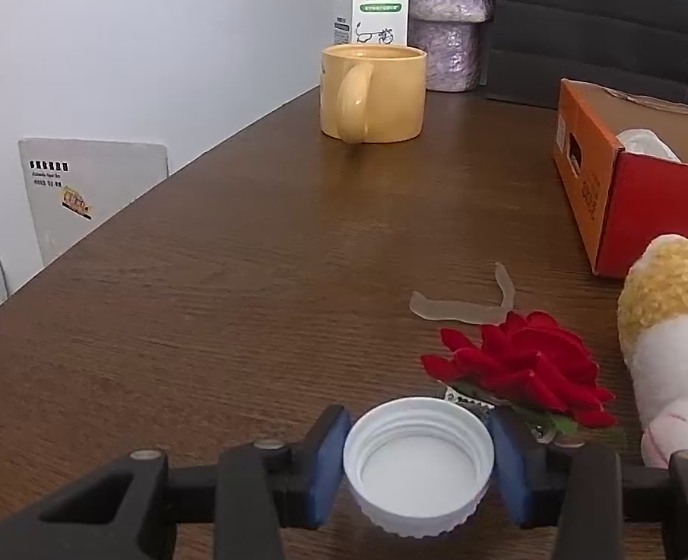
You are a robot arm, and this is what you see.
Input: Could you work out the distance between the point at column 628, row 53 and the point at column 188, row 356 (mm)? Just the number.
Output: 610
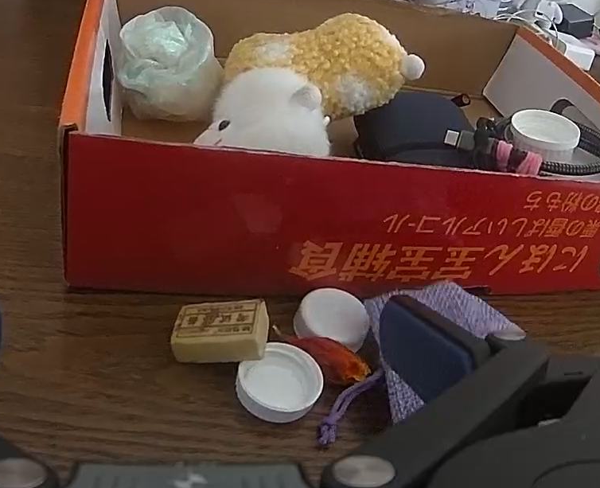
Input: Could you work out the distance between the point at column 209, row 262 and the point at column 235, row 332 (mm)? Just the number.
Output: 32
